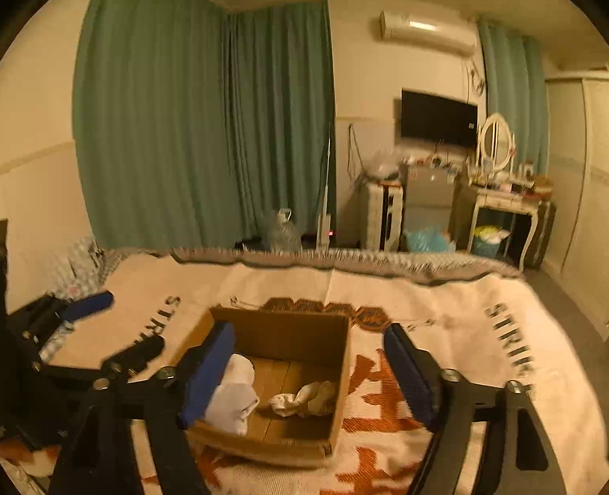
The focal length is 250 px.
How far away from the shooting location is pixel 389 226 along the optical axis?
171.0 centimetres

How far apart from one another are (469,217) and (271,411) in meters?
1.953

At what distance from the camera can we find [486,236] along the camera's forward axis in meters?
1.587

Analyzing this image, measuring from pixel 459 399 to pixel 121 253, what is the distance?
0.983 meters

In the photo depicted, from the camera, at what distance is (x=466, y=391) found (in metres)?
0.064

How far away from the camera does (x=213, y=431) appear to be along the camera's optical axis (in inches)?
7.01

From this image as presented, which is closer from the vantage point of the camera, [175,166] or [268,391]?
[268,391]

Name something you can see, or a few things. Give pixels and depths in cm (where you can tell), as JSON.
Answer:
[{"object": "water jug", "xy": [283, 230]}, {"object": "white knit sock", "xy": [234, 397], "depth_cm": 26.2}, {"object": "dressing table", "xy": [504, 206], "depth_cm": 143.3}, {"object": "crumpled cream lace cloth", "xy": [305, 397]}, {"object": "cream blanket", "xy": [448, 322], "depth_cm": 39.2}, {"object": "open cardboard box", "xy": [285, 330], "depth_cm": 34.2}]

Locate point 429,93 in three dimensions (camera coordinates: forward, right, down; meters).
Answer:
(1.519, 1.003, -1.263)

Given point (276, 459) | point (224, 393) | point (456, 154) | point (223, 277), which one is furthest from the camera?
point (456, 154)

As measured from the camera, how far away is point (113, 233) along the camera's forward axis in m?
0.872

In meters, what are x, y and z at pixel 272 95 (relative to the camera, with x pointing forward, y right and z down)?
(1.822, -0.278, -1.321)

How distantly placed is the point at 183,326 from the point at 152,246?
92.0 centimetres

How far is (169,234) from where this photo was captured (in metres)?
1.281

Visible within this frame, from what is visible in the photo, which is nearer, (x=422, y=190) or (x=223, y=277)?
(x=223, y=277)

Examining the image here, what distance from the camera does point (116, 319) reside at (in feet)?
1.308

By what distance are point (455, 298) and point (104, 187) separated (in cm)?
130.6

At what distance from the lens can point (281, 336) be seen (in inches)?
13.74
